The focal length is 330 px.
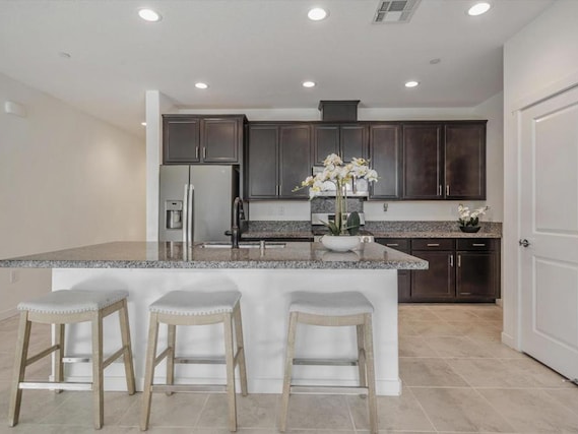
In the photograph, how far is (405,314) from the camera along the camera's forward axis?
12.0 feet

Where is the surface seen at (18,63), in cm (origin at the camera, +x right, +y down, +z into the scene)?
(-265, -151, 325)

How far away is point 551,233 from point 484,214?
2143mm

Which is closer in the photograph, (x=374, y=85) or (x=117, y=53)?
(x=117, y=53)

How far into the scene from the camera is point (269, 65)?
3.28 meters

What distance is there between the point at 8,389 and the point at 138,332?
2.99 ft

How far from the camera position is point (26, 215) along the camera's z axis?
12.4ft

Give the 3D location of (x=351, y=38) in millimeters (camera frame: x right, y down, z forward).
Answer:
(529, -1497, 2746)

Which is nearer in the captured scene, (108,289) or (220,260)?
(220,260)

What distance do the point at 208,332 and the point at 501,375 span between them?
2028 millimetres

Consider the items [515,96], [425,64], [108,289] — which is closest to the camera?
[108,289]

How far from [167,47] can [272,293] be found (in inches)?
93.6

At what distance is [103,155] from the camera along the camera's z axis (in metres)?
5.29

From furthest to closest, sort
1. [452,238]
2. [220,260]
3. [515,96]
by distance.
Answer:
[452,238], [515,96], [220,260]

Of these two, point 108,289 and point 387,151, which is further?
point 387,151

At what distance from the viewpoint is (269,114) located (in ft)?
15.3

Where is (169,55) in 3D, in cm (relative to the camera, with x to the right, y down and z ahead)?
(-112, -151, 307)

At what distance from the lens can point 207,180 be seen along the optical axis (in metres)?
3.92

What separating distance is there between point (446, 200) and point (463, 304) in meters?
1.34

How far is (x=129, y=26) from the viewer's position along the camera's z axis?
260 cm

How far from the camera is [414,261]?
168 centimetres

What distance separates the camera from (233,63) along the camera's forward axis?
10.6ft

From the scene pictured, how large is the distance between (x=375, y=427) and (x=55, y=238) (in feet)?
14.3
